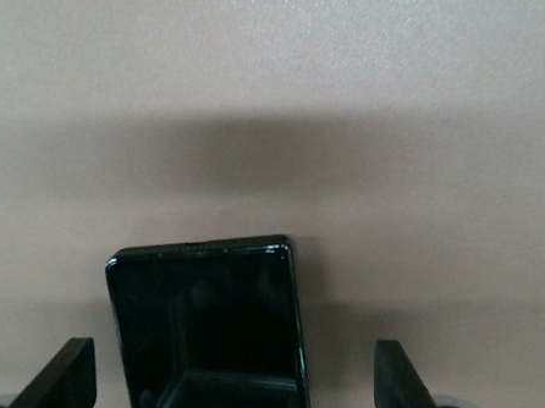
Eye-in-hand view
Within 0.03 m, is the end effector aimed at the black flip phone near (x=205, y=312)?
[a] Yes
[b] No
a
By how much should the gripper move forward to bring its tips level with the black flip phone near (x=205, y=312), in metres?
0.009 m
